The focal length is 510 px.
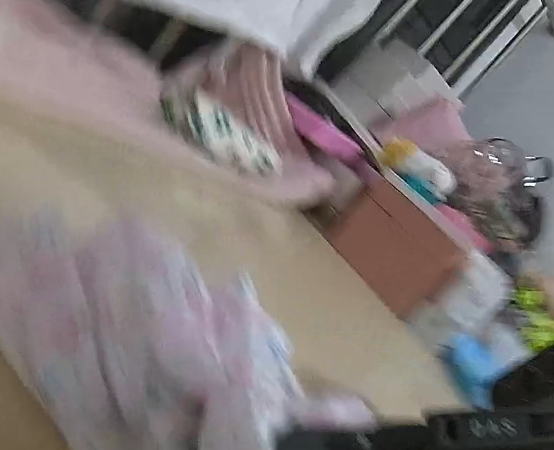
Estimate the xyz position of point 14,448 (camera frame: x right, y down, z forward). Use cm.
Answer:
(-9.4, 7.5, 15.0)

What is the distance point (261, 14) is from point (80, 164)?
0.480 metres

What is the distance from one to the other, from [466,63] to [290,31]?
2.108 feet

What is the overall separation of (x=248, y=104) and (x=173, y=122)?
22.4 cm

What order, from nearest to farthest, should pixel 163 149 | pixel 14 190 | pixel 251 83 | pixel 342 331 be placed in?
pixel 14 190 < pixel 342 331 < pixel 163 149 < pixel 251 83

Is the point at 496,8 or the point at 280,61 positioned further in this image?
the point at 496,8

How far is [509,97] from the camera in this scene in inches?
50.68

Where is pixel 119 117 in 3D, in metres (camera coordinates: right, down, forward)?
(-0.174, -0.129, 0.553)

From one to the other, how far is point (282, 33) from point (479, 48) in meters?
0.698

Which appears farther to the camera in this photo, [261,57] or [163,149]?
[261,57]

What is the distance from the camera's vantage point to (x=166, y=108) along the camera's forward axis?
0.650m

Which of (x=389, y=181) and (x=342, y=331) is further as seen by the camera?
(x=389, y=181)

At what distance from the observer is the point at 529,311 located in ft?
2.650

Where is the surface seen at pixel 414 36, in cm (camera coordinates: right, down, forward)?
(31.1, -44.7, 108.7)

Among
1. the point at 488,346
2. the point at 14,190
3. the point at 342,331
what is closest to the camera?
the point at 14,190

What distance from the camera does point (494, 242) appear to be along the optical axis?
2.430 ft

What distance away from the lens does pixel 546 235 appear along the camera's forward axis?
1.156 metres

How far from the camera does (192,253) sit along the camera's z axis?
1.306 ft

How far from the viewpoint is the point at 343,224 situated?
0.756 metres

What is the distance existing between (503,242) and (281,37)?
544 millimetres

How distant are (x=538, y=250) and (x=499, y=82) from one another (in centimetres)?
49.3

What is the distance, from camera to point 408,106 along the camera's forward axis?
913 millimetres

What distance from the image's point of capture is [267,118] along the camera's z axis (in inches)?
32.73
